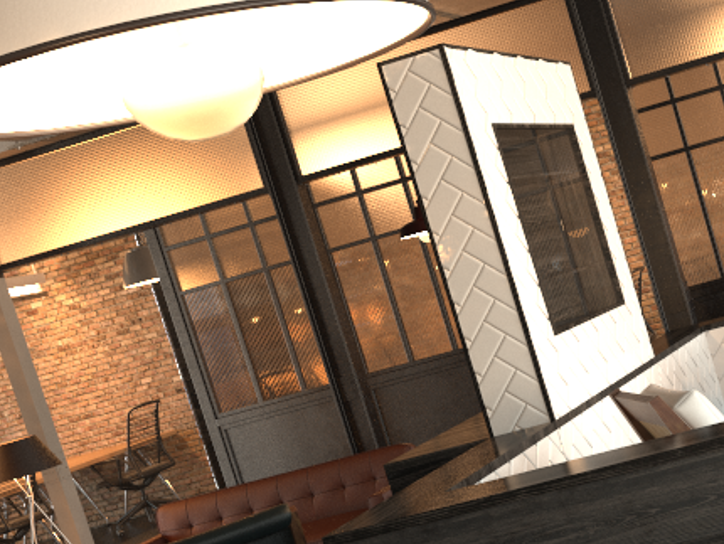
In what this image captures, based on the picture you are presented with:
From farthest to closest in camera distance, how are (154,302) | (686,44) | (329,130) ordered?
1. (154,302)
2. (329,130)
3. (686,44)

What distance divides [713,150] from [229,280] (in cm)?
331

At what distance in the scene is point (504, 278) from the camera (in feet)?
15.6

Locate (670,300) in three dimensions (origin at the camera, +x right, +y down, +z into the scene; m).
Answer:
(1.62, 0.15, 7.57)

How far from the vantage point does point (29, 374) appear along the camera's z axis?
9310mm

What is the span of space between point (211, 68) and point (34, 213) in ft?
27.1

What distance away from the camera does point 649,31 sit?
749 cm

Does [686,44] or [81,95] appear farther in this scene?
[686,44]

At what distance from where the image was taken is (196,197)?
28.6 ft

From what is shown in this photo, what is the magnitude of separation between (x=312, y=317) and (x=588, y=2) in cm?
239

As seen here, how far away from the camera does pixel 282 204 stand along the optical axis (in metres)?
8.50

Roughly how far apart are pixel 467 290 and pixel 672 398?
1058mm

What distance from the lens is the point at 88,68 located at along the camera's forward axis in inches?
49.4

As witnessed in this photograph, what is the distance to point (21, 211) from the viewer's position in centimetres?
921

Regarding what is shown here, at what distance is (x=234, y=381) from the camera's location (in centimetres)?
998

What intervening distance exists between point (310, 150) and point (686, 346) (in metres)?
2.81

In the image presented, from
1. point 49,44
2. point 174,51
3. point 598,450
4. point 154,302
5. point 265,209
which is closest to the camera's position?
point 49,44

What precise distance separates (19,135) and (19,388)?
8.27m

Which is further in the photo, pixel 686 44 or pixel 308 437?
pixel 308 437

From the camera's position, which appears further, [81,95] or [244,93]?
[81,95]

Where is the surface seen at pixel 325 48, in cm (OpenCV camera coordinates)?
(-3, -19, 125)

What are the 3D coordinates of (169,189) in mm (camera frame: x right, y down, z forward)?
(-1015, -461, 8789)

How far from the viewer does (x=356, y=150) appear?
8.28 metres
